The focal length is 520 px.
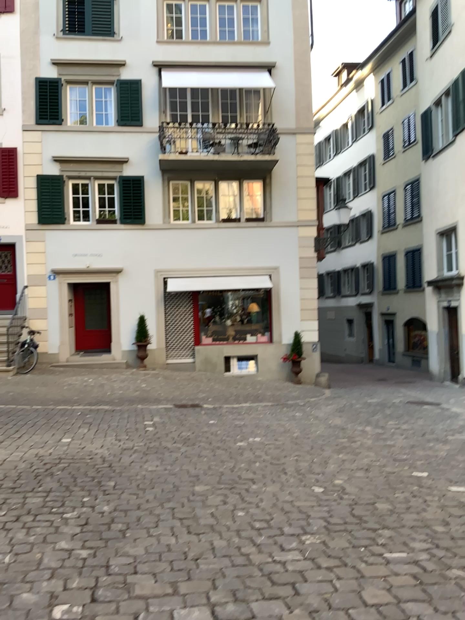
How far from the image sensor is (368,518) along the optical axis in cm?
336

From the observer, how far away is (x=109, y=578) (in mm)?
2559

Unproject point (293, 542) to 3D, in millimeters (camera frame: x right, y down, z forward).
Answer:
(356, 1384, 2984)

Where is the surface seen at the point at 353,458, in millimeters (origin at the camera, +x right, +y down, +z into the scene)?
(1121, 1419, 4738)

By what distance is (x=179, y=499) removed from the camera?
369cm

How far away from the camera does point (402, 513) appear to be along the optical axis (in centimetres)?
345

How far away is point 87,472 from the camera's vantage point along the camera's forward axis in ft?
14.1

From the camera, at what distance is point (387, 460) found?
4.65 metres

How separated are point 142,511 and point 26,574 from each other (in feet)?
3.17

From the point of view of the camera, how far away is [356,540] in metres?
3.02

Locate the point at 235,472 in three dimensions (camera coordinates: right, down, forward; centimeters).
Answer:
(3, 142, 434)

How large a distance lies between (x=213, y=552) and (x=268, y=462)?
1.81m

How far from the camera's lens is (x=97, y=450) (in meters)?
4.99

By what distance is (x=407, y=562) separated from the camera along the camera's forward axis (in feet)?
9.07
